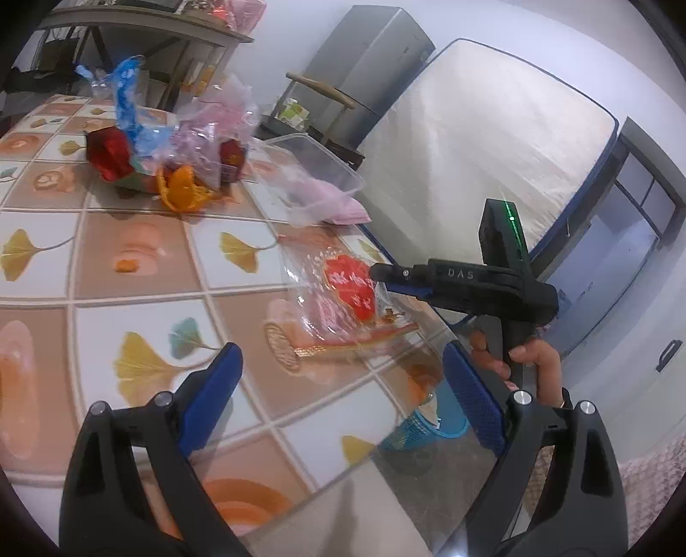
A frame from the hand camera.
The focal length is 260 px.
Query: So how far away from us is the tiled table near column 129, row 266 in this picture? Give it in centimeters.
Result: I'd say 13.7 cm.
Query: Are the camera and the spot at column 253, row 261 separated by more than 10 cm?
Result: Yes.
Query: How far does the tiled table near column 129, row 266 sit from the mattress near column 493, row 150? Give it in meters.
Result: Looks like 1.753 m.
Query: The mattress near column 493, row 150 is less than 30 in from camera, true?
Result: No.
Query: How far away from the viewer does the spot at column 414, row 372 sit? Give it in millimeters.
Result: I'd estimate 224 mm.
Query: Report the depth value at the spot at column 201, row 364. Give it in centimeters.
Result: 12.8 cm.
